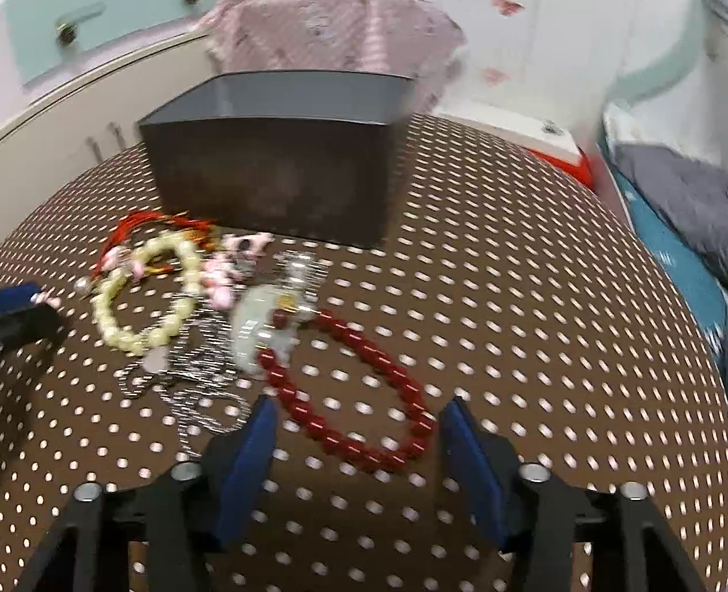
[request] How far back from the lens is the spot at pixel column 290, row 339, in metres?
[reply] around 0.142 metres
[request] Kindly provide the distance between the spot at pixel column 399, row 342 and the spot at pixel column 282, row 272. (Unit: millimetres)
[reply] around 66 millimetres
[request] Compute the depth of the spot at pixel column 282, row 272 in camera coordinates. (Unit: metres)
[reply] around 0.169 metres
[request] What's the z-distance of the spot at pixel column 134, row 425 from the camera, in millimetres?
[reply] around 113 millimetres
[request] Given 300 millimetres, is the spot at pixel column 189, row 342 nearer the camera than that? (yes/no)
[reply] yes
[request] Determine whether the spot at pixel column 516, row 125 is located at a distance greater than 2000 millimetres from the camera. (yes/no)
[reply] no
